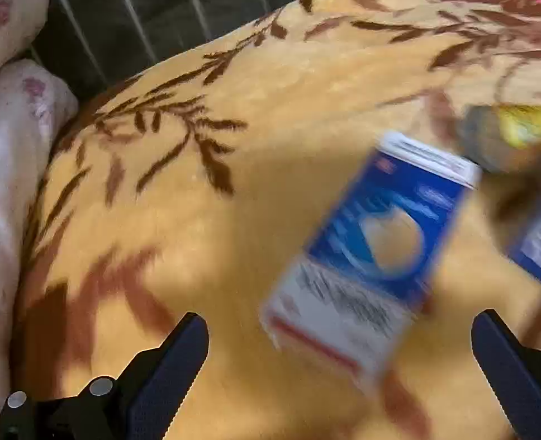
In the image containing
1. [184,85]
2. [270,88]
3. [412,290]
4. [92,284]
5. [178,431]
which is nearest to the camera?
[412,290]

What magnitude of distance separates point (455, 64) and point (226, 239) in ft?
0.80

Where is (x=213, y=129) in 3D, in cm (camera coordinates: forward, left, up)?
(27.3, 4.8, 7.2)

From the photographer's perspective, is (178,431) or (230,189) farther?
(230,189)

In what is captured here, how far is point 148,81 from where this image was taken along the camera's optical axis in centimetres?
37.4

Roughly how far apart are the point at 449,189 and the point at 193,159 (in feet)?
0.58

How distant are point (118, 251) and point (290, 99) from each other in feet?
0.58

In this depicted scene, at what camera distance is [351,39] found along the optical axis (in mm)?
305

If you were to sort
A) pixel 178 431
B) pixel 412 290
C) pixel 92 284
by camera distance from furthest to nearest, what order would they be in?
1. pixel 92 284
2. pixel 178 431
3. pixel 412 290

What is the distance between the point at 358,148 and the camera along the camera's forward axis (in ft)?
0.70

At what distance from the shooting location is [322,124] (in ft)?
0.79

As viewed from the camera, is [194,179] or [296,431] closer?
[296,431]

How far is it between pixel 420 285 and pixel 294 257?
0.229ft

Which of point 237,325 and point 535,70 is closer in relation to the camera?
point 237,325

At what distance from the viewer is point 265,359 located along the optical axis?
6.08 inches

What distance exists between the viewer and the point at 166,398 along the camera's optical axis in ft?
0.27

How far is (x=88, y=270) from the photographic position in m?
0.21

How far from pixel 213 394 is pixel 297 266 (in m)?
0.08

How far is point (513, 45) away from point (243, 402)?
1.256ft

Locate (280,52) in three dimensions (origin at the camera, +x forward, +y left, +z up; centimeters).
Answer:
(32.3, -0.4, 17.0)

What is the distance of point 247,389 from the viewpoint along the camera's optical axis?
5.91 inches

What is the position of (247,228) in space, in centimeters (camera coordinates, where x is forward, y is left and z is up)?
(19.3, 1.3, -0.5)

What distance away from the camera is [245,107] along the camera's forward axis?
0.28m
